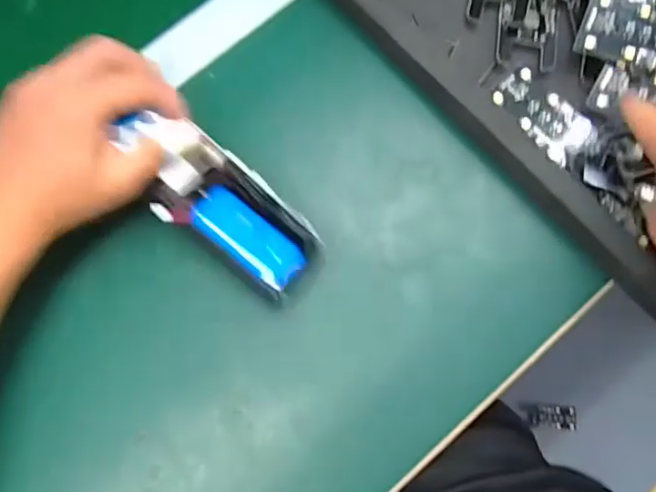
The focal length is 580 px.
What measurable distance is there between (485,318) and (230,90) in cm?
23.6

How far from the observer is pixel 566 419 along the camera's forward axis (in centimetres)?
101.5

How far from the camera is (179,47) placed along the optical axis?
0.424m

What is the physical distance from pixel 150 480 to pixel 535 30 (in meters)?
0.404

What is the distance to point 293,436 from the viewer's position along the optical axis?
0.411 metres

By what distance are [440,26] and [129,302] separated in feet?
0.929

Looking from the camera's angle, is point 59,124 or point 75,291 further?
point 75,291

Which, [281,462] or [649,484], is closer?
[281,462]

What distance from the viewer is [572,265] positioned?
384 millimetres

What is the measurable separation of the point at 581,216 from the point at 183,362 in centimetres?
28.0

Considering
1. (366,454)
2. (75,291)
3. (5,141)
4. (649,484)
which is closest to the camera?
(5,141)

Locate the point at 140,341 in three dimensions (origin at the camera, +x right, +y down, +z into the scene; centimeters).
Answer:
(-12.5, 6.4, 38.9)

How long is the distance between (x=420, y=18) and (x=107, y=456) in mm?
366

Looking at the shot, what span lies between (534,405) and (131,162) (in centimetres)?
89.7

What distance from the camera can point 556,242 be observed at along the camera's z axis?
0.382 m

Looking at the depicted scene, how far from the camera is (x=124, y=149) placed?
1.093 feet

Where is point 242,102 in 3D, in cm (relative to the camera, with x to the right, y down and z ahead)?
(-5.9, -10.0, 40.2)

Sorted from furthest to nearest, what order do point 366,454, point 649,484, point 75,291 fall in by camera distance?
point 649,484
point 366,454
point 75,291

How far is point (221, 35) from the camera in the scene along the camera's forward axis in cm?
42.8

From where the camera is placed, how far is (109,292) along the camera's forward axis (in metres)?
0.374

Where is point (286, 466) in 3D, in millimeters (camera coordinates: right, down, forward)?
(-29, 156, 408)

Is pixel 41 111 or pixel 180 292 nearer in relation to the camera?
pixel 41 111

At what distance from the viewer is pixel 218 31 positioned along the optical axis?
1.403ft
